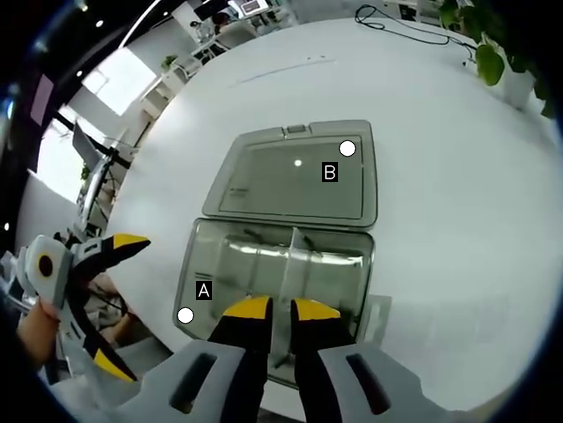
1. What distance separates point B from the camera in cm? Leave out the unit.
16.2
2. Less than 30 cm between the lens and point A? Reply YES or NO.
YES
